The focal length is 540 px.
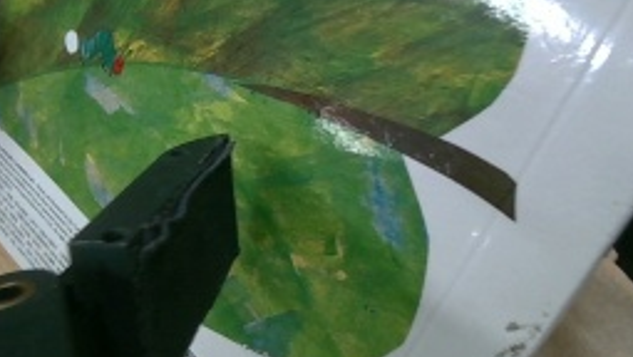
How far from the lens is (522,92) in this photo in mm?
69

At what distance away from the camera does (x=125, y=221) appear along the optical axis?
0.068 m

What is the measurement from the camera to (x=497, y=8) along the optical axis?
7.0cm

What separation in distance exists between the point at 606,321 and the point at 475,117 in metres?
0.089

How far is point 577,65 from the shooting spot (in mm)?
66

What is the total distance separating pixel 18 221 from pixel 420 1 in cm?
11.8

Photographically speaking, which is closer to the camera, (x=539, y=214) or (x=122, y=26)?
(x=539, y=214)

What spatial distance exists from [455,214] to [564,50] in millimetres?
27

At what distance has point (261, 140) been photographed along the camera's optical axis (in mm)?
91

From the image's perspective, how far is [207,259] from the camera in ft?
0.262

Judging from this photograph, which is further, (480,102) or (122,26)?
(122,26)

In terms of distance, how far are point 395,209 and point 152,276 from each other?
34 millimetres

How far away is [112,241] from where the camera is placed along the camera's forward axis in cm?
6.6

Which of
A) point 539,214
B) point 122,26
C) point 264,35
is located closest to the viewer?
point 539,214

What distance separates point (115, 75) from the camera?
125 millimetres

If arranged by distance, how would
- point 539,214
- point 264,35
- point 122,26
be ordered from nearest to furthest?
point 539,214 → point 264,35 → point 122,26

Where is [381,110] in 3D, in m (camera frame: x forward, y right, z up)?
(0.080, 0.010, 0.010)

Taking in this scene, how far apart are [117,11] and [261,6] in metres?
0.048

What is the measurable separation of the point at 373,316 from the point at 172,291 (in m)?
0.029

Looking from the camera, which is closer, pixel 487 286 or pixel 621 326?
pixel 487 286

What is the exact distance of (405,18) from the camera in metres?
0.077

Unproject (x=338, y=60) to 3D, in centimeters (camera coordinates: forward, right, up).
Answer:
(8.3, 0.4, 1.8)

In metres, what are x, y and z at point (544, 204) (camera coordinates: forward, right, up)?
(0.069, 0.030, -0.004)
